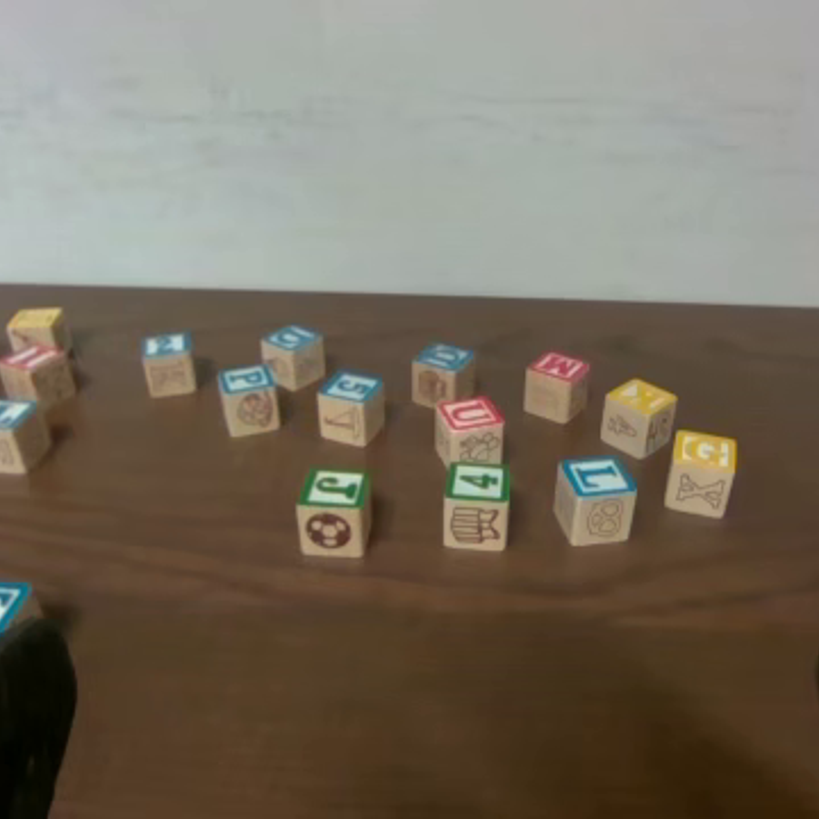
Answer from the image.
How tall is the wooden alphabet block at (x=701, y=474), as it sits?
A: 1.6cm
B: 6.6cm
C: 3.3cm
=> C
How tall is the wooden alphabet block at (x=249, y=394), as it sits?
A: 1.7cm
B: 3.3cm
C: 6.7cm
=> B
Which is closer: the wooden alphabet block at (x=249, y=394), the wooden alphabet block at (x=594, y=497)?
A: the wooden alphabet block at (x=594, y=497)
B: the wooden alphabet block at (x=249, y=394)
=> A
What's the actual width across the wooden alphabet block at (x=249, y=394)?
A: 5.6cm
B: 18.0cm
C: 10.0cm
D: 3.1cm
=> D
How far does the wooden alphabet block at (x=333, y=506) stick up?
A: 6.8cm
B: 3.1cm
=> B
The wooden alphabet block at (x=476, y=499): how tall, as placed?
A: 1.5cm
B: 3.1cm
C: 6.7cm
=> B
